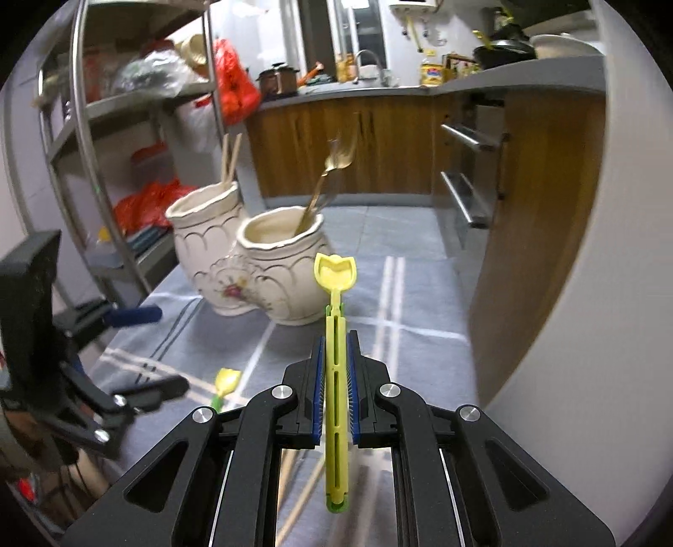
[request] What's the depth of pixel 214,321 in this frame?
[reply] about 10.8 inches
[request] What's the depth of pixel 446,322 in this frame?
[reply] about 9.4 inches
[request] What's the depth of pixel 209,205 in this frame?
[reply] about 8.0 inches
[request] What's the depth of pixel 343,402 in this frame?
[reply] about 4.1 inches
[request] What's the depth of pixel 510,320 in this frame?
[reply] about 16.4 inches
